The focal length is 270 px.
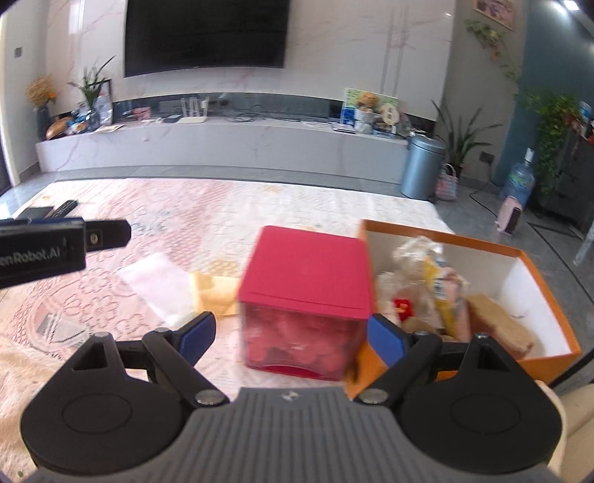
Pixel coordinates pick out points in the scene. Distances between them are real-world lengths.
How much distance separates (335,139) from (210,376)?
165.4 centimetres

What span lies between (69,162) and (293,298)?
2.442 m

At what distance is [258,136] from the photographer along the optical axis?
1.648 meters

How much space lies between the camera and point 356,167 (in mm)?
1759

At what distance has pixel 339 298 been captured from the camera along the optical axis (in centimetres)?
23.2

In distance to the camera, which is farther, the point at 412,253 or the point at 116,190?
the point at 116,190

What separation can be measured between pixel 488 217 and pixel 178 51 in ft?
8.017

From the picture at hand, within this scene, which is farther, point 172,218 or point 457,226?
point 457,226

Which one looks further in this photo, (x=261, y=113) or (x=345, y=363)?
(x=261, y=113)

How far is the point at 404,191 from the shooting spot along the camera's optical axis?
171.0 centimetres

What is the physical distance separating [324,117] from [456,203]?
1.123m

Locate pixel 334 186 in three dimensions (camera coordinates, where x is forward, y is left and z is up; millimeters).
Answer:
(1689, -257, 403)

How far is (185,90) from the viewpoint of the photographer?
1.646m

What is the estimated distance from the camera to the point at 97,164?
1685 millimetres

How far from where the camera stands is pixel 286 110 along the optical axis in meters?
1.781

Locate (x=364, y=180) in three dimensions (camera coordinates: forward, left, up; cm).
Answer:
(180.4, -48.3, 48.2)

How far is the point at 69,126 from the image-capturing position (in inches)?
60.22

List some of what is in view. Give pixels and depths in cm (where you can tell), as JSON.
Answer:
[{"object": "crinkly plastic bag", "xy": [423, 267], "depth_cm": 30.3}, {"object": "yellow cloth", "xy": [213, 291], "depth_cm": 35.5}, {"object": "white cloth", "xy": [159, 286], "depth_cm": 37.1}, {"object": "orange box", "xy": [549, 353]}, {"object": "lace tablecloth", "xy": [111, 308]}, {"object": "red-lidded clear box", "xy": [308, 293]}]
